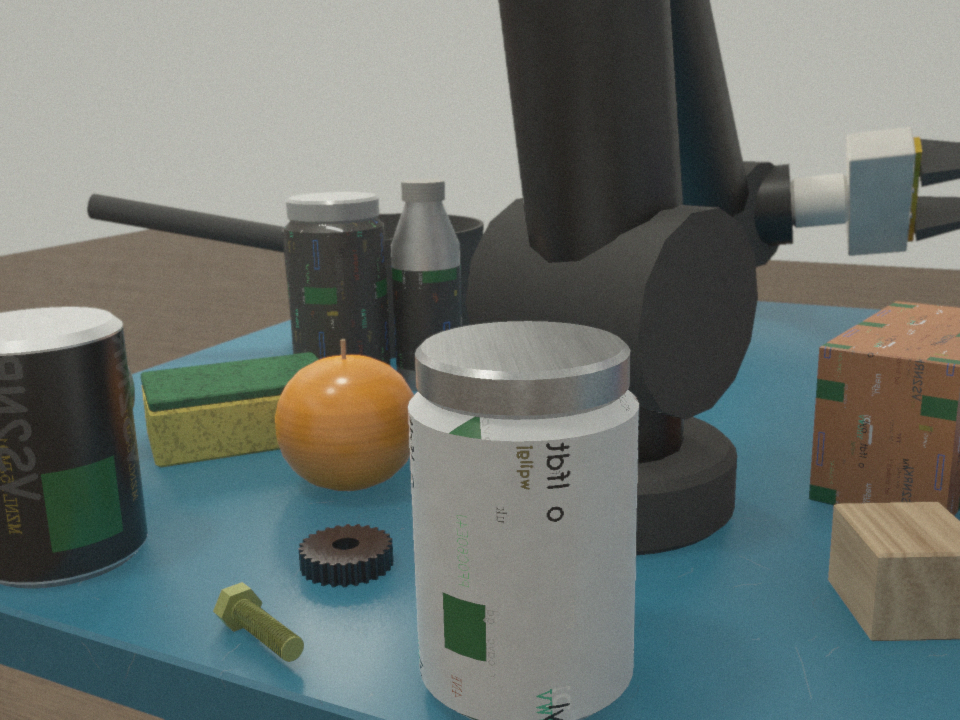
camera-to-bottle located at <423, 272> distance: 67.5 centimetres
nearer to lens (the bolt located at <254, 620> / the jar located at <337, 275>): The bolt
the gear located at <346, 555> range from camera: 43.0 centimetres
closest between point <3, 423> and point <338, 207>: Point <3, 423>
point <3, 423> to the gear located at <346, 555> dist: 15.1 centimetres
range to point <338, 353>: 66.6 centimetres
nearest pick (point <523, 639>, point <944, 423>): Point <523, 639>
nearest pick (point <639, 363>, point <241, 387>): Point <639, 363>
